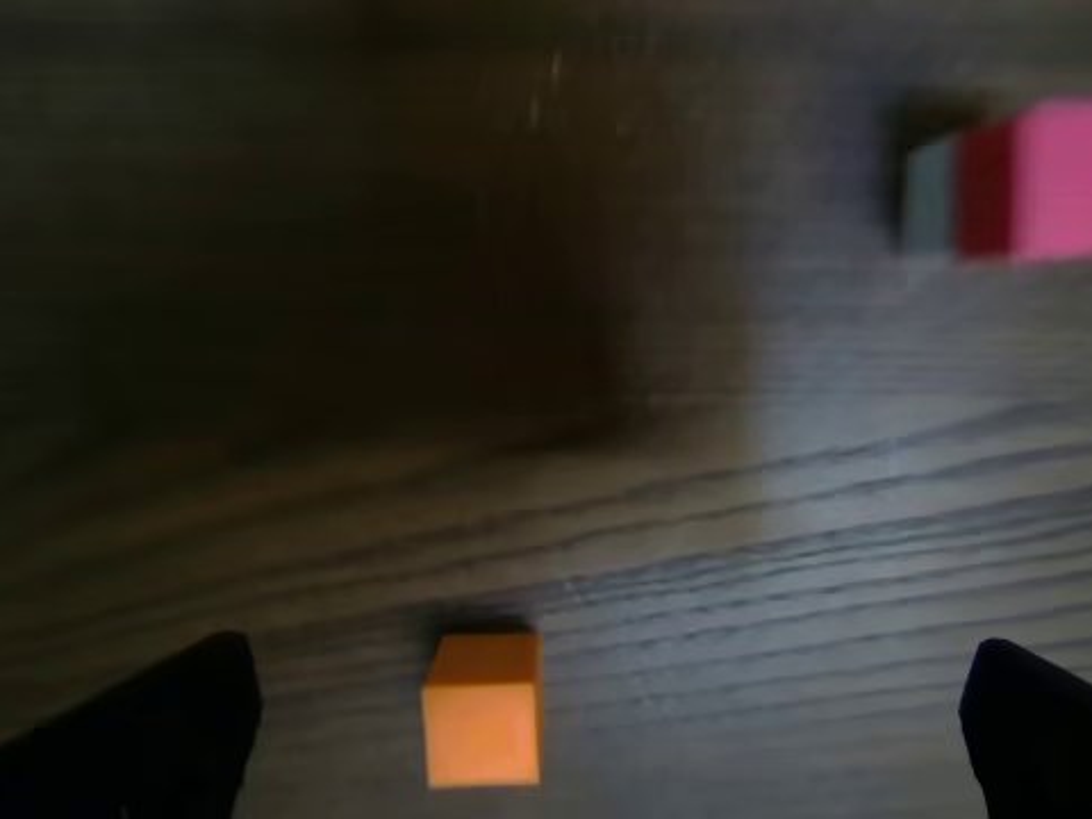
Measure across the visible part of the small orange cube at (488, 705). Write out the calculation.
True size ≈ 2.7 cm
Edges: (421, 708), (540, 704)
Size in pixels = sqrt((540 - 421)^2 + (708 - 704)^2) = 119 px
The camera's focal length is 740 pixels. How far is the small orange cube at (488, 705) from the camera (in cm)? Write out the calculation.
Distance from the camera = focal length * true size / size in pixels = 740 * 2.7 / 119 = 16.8 cm
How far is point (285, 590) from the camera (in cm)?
18.8
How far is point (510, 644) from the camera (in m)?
0.185
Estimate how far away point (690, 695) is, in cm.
19.5
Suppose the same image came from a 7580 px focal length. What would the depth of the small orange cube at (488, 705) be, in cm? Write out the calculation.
Distance from the camera = focal length * true size / size in pixels = 7580 * 2.7 / 119 = 172.0 cm
